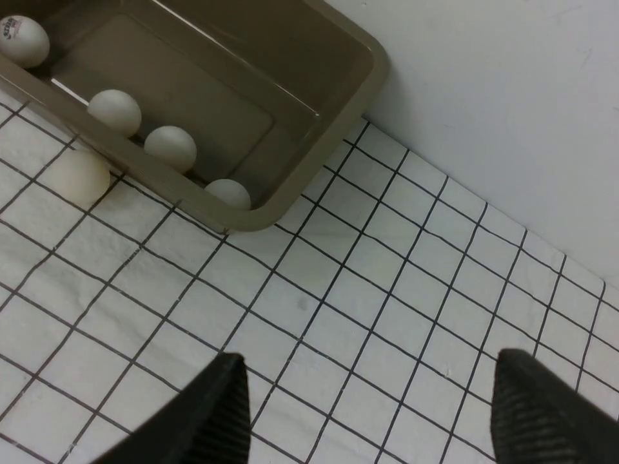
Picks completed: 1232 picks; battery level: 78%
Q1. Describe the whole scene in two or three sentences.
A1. A brown, open container with rounded corners holds several pale balls and sits on a white surface marked with a grid of black lines. One more pale, round object rests on the surface just outside the container. Two dark, blurry gripper fingers reach in from the bottom of the view, and a plain pale area fills the upper right.

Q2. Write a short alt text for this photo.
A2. Two dark gripper fingers over a white grid surface with a brown container of pale balls.

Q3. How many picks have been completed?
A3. 1232 picks have been completed.

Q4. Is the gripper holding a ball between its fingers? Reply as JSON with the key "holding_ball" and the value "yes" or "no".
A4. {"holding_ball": "no"}

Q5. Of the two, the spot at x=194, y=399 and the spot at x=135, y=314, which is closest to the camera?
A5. The spot at x=194, y=399.

